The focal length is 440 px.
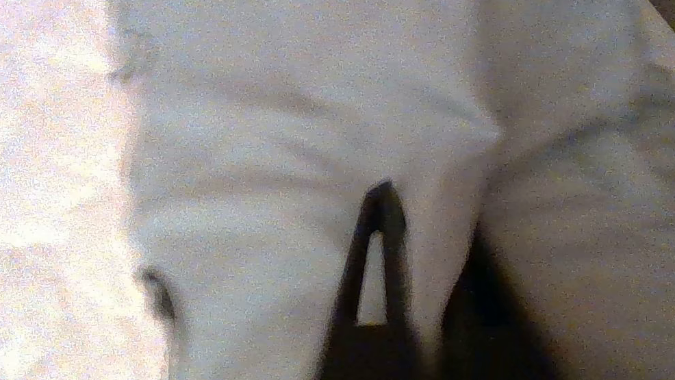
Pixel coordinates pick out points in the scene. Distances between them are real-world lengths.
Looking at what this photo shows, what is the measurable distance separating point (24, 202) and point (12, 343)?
5.80 inches

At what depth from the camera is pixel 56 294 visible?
1.467ft

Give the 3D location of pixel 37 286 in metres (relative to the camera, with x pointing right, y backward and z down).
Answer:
(-0.299, -0.462, 0.097)

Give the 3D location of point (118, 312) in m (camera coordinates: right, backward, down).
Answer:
(-0.193, -0.403, 0.109)

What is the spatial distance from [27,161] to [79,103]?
93mm

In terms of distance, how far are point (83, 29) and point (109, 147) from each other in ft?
0.525

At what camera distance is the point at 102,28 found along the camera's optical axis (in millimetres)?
507

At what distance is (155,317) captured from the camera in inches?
15.01

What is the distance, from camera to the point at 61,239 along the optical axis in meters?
0.463

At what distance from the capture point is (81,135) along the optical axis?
0.486 m

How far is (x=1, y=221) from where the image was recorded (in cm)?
51.6

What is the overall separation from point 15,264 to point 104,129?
0.174 meters

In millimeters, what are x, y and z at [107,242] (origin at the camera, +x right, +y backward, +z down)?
(-216, -432, 50)

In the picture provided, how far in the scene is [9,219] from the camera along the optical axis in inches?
20.11

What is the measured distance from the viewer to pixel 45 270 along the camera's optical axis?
1.518ft

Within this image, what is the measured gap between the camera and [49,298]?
1.478ft

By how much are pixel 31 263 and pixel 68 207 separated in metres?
0.073

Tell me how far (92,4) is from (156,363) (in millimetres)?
402
